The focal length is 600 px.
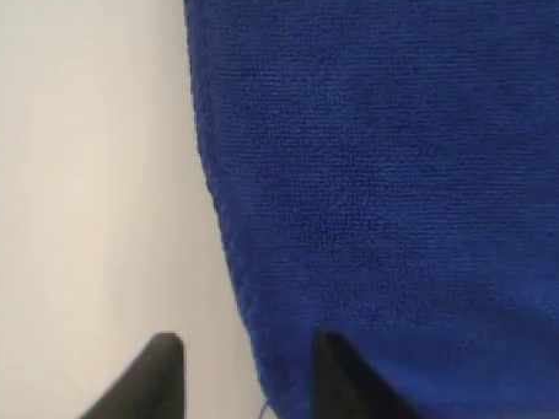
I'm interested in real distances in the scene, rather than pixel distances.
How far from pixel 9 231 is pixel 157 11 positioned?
0.07m

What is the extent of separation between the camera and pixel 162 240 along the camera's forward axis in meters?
0.15

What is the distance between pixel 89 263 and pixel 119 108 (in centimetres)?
4.0

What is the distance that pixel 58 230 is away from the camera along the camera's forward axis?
15.1cm

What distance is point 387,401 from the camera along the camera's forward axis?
89 mm

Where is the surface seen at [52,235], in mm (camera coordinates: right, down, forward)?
(-58, 7, 151)

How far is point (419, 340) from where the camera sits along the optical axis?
0.506ft

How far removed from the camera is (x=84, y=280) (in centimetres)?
15.1

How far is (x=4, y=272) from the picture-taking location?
0.15 m

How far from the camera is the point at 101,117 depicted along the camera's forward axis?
15.0 cm

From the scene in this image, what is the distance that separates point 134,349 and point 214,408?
25 millimetres

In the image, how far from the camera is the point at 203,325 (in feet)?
0.50

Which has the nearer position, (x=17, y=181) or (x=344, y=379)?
(x=344, y=379)

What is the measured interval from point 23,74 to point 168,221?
52 millimetres

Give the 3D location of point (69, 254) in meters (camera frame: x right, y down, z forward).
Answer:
(-0.054, 0.012, 0.151)

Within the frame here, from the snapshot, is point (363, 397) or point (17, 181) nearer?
point (363, 397)

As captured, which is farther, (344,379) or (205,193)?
(205,193)
